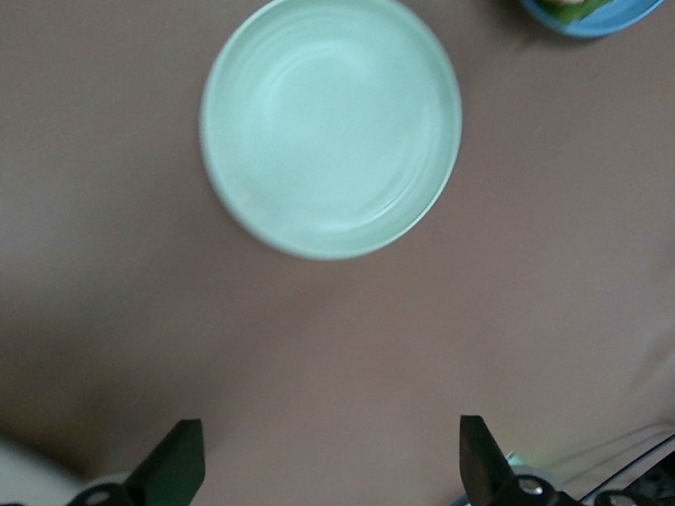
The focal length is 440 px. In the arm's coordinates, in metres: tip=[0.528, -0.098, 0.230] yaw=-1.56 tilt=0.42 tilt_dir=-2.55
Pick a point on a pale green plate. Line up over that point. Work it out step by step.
Pale green plate: at (329, 124)
Going straight down, the gripper lands at: (285, 231)
Offset right in the picture ≈ 0.043 m
Offset up in the picture ≈ 0.082 m
Picture right, in the arm's axes = (cos(yaw), sin(yaw)) = (cos(-1.56), sin(-1.56)) = (0.011, -1.000)
Picture up, in the arm's axes = (-sin(yaw), cos(yaw)) = (1.000, 0.011)
Move = offset right × picture right + offset up × picture up = 0.043 × (0.011, -1.000) + 0.082 × (1.000, 0.011) = (0.082, -0.042) m
New position = tip + move = (0.528, -0.098) + (0.082, -0.042) = (0.610, -0.140) m
Length of the move = √(0.082² + (-0.042)²) = 0.092 m
Lined up before moving (within 0.02 m)? 0.092 ≥ 0.02, so no
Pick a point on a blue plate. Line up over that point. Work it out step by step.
Blue plate: at (610, 18)
Going straight down, the gripper lands at: (285, 231)
Offset right in the picture ≈ 0.281 m
Offset up in the picture ≈ 0.157 m
Picture right, in the arm's axes = (cos(yaw), sin(yaw)) = (cos(-1.56), sin(-1.56)) = (0.011, -1.000)
Picture up, in the arm's axes = (-sin(yaw), cos(yaw)) = (1.000, 0.011)
Move = offset right × picture right + offset up × picture up = 0.281 × (0.011, -1.000) + 0.157 × (1.000, 0.011) = (0.160, -0.279) m
New position = tip + move = (0.528, -0.098) + (0.160, -0.279) = (0.688, -0.377) m
Length of the move = √(0.160² + (-0.279)²) = 0.322 m
Lined up before moving (within 0.02 m)? 0.322 ≥ 0.02, so no
